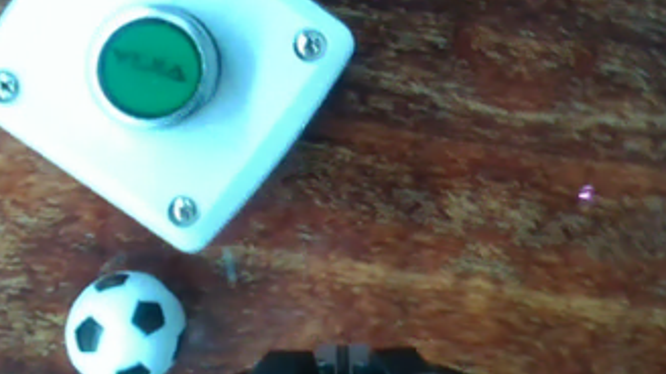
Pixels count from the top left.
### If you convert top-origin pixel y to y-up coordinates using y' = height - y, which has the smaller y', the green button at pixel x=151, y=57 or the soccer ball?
the soccer ball

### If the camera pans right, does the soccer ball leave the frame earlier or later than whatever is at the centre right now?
earlier

